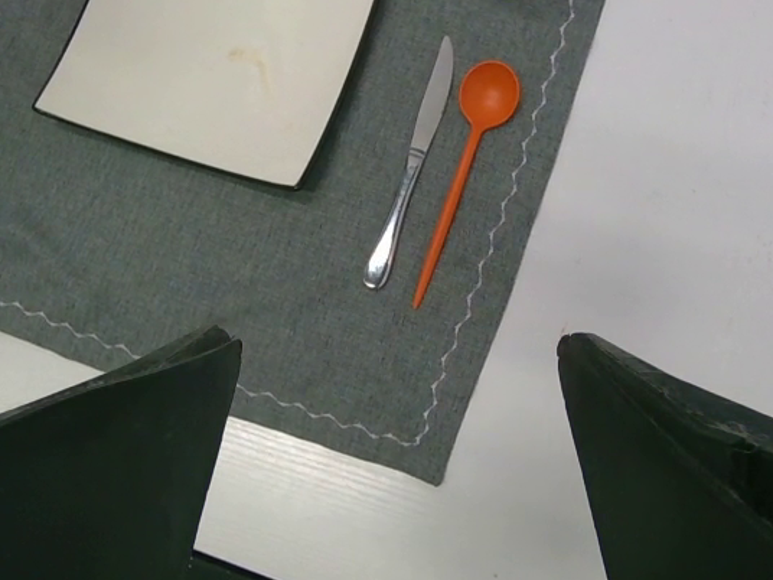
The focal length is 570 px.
Input: lateral offset of the orange spoon from the gripper fingers? Measure in cm.
Output: right by 6.0
Input: Identify whether the placemat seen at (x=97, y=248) is left or right of the gripper in the image.
Output: left
Input: how far from the knife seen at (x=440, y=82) are the gripper tips right now
Measure in cm. Leave out the unit.
Output: 29.5
Input: How far does the TCP still need to travel forward to reach the level of the placemat? Measure in cm. Leave out the unit.
Output: 19.2
Input: How far from the camera would you say the orange spoon is? Measure in cm. Leave out the unit.
Output: 38.9
